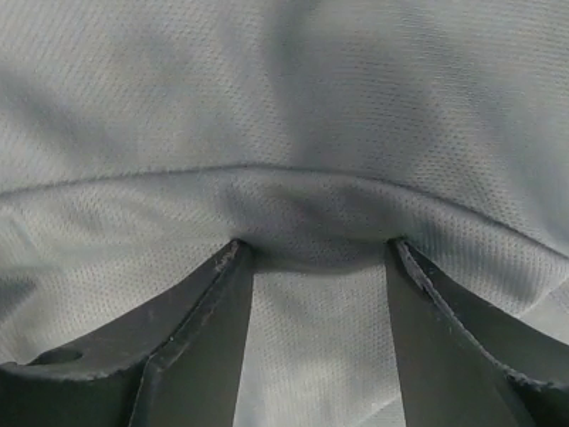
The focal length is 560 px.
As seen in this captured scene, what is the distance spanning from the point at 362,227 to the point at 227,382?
1.99 inches

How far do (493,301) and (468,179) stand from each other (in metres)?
0.038

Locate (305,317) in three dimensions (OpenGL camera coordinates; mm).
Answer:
(6, -30, -163)

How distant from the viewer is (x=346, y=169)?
0.135 m

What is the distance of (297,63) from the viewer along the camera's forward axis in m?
0.123

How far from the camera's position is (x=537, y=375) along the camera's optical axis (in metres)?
0.062

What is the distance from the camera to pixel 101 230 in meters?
0.144

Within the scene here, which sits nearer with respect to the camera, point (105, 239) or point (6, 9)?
point (6, 9)

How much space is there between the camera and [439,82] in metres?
0.122

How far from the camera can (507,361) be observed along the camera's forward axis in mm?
70

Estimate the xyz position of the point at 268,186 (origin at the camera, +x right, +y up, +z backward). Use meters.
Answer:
(-0.004, 0.007, -0.136)

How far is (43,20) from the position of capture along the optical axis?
0.384 feet

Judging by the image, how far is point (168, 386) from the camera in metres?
0.075

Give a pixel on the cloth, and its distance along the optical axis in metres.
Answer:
(283, 6), 0.116 metres

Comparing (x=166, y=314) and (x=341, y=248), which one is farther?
(x=341, y=248)

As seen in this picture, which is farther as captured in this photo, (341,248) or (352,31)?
(341,248)

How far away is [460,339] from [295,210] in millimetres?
66

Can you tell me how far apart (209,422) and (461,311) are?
0.048m
